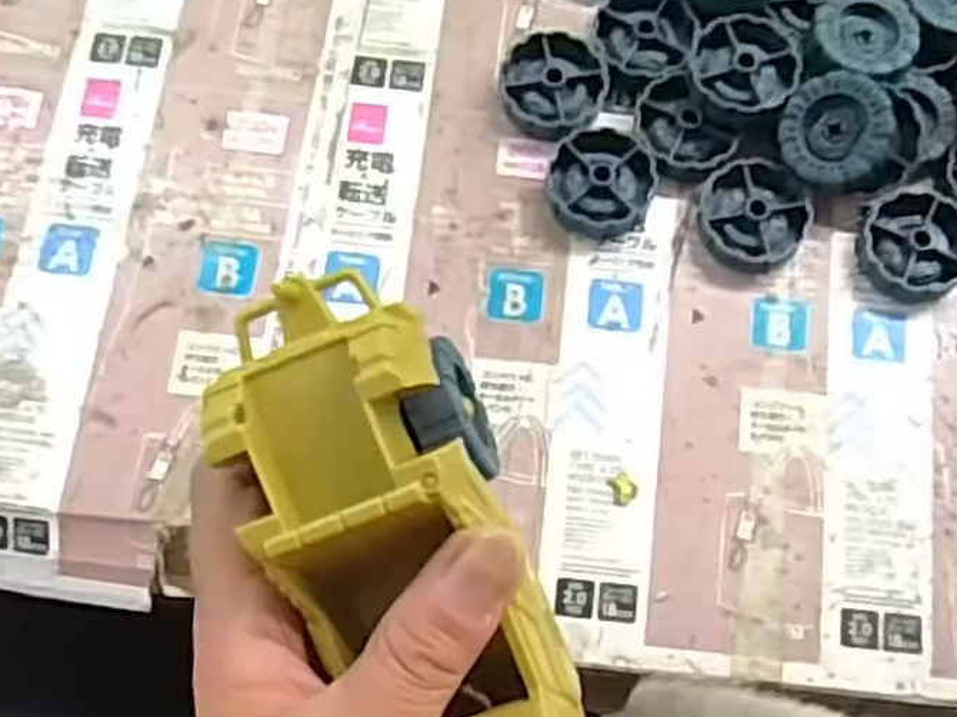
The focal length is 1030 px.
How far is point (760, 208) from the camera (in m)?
0.366
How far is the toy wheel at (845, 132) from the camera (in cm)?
36.4
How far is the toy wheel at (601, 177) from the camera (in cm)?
37.4
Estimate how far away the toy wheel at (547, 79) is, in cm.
38.2
